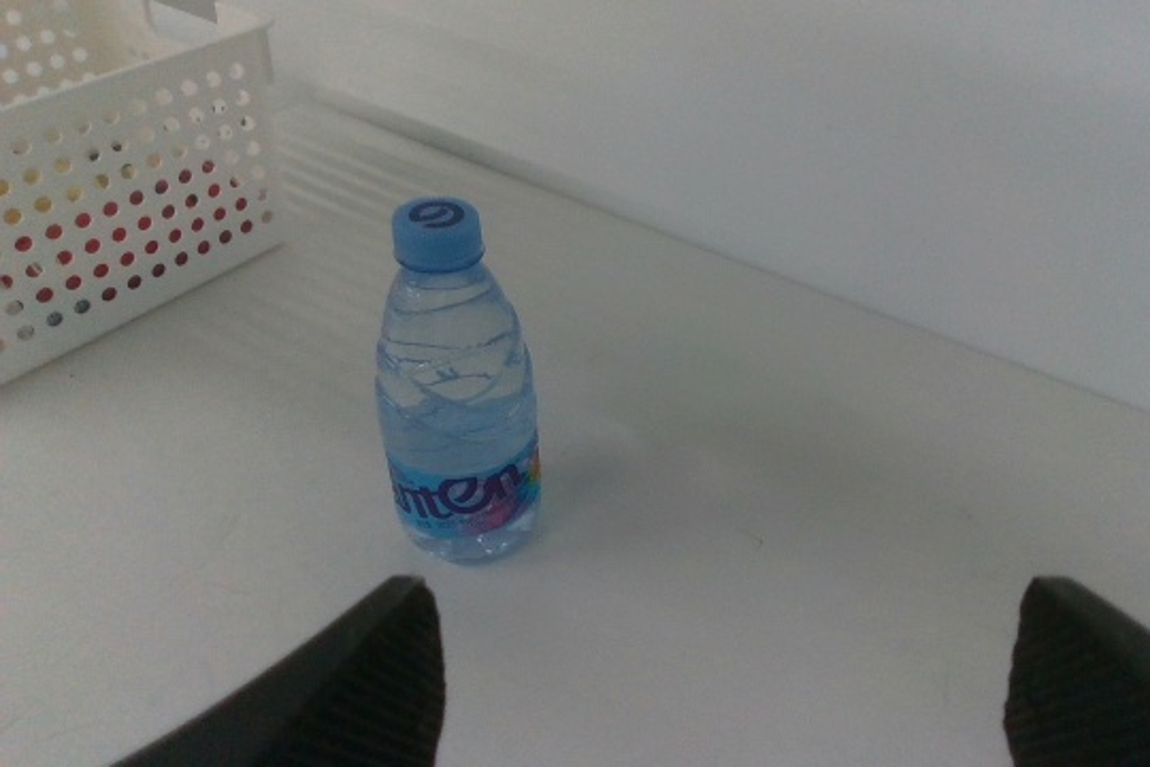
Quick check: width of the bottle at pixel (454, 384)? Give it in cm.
I'd estimate 6 centimeters.
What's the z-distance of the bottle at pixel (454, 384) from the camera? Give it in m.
Maybe 0.38 meters.
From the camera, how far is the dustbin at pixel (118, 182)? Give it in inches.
Looks like 20 inches.
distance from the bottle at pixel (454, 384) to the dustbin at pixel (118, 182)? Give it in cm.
About 26 centimeters apart.
